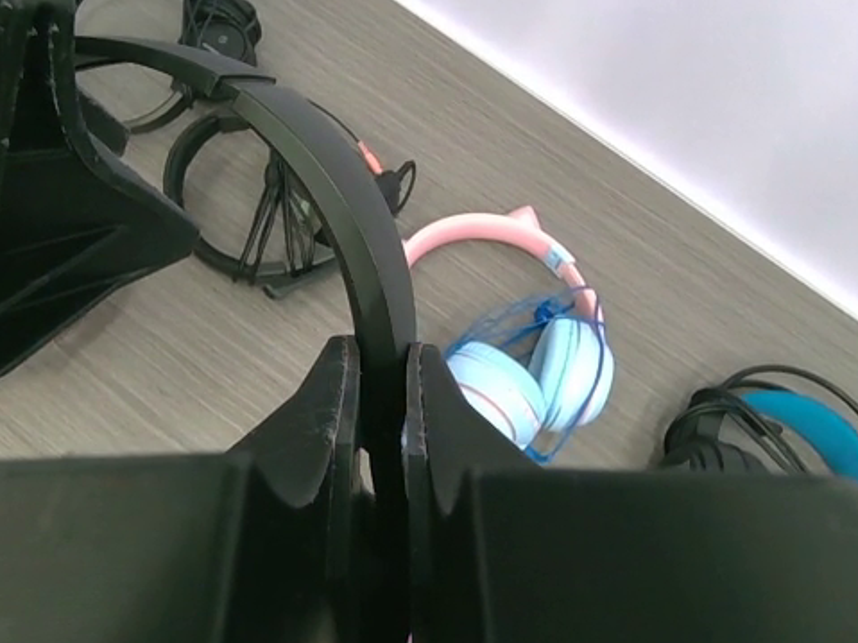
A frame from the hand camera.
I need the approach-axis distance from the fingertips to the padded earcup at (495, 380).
roughly 7.2 inches
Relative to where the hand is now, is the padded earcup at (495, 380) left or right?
right
